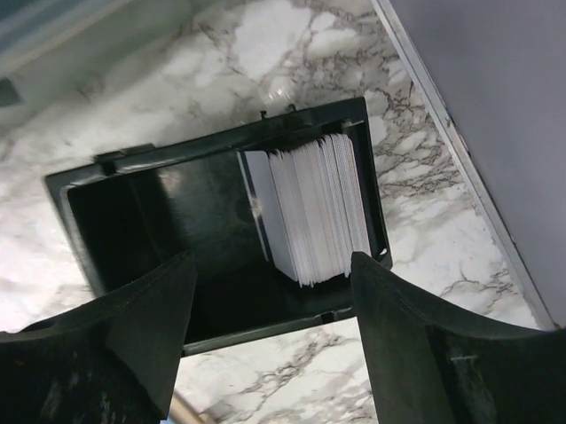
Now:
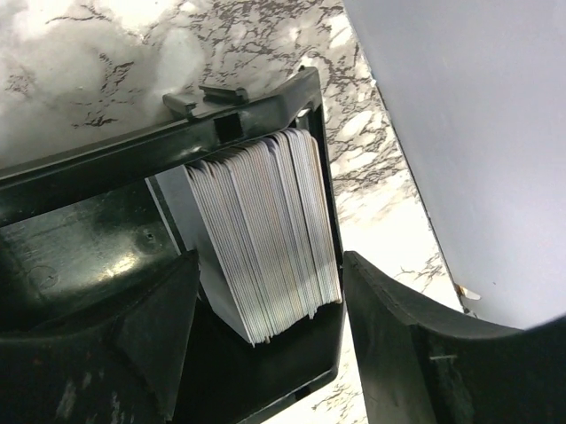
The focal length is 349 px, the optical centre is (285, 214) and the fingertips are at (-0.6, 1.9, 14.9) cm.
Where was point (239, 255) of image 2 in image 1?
[295, 216]
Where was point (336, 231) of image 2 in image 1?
[380, 219]
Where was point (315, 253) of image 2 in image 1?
[350, 222]
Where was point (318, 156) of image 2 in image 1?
[352, 152]
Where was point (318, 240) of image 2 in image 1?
[352, 213]
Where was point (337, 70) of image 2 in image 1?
[394, 100]
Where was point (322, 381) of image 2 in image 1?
[345, 314]
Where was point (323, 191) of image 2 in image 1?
[357, 177]
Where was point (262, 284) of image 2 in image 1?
[310, 239]
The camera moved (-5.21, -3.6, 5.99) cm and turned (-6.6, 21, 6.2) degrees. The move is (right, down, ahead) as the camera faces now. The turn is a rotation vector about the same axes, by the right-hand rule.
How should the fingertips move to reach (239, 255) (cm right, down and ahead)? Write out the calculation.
Same point in image 1: (295, 216)
Lens distortion: small
Corrected for the turn = (295, 216) rotated by (6.6, -21, -6.2) degrees = (160, 180)
Shift in x = 160 − 239 = -79 px
Pixels from centre = 160 − 285 = -125 px
Depth = (focal length × move right − pixels from centre × move ahead) ÷ shift = (349 × (-5.21) − (-125) × 5.99) ÷ (-79) = (-1818.29 − (-748.75)) ÷ (-79) = -1069.54 ÷ (-79) = 13.5 cm
Right of the camera = (x − centre x) × depth ÷ focal length = (239 − 285) × 13.5 ÷ 349 = -1.8 cm
Down from the camera = (y − centre y) × depth ÷ focal length = (255 − 214) × 13.5 ÷ 349 = 1.6 cm
From the fingertips = (right, down, depth) − fingertips = (-1.8, 1.6, 13.5) − (-0.6, 1.9, 14.9) = (-1.2, -0.3, -1.4) cm
If I closed now, would that point be between the fingertips? maybe
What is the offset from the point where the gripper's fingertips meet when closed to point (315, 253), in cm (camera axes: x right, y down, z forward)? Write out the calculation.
Same point in image 1: (350, 222)
Lens distortion: small
Corrected for the turn = (350, 222) rotated by (6.6, -21, -6.2) degrees = (219, 181)
Shift in x = 219 − 315 = -96 px
Pixels from centre = 219 − 285 = -66 px
Depth = (focal length × move right − pixels from centre × move ahead) ÷ shift = (349 × (-5.21) − (-66) × 5.99) ÷ (-96) = (-1818.29 − (-395.34)) ÷ (-96) = -1422.95 ÷ (-96) = 14.8 cm
Right of the camera = (x − centre x) × depth ÷ focal length = (315 − 285) × 14.8 ÷ 349 = 1.3 cm
Down from the camera = (y − centre y) × depth ÷ focal length = (253 − 214) × 14.8 ÷ 349 = 1.7 cm
From the fingertips = (right, down, depth) − fingertips = (1.3, 1.7, 14.8) − (-0.6, 1.9, 14.9) = (1.9, -0.2, -0.1) cm
If I closed now, would that point be between the fingertips? yes
